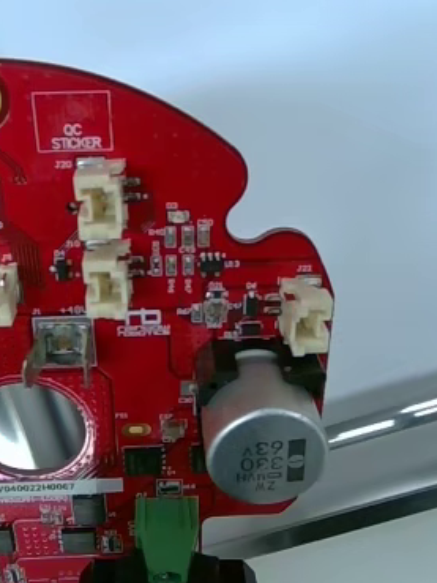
**Question:** Compare point [423, 169] with point [32, 335]: which one is closer to the camera?
A: point [423, 169] B: point [32, 335]
**Answer:** B

**Question:** How far are point [169, 62] and point [423, 169] from each other?
A: 39 millimeters B: 82 millimeters
**Answer:** B

**Question:** Estimate the distance from the camera to point [382, 223].
A: 194 millimeters B: 381 millimeters
**Answer:** A

**Question:** In this picture, how far from the camera is point [106, 392]?
A: 113 millimeters B: 54 millimeters
**Answer:** A

**Question:** Quick one: depth of point [82, 500]?
A: 193 millimeters B: 122 millimeters C: 304 millimeters D: 479 millimeters
**Answer:** B

**Question:** What is the distance between point [32, 335] and point [82, 500], measured point to point?
A: 38 millimeters B: 19 millimeters
**Answer:** A

**Question:** What's the depth of point [426, 97] in this frame?
A: 179 millimeters B: 360 millimeters
**Answer:** A

**Question:** Taking depth into account, what's the distance between point [106, 392] and point [426, 97]?
A: 58 millimeters B: 127 millimeters
**Answer:** B

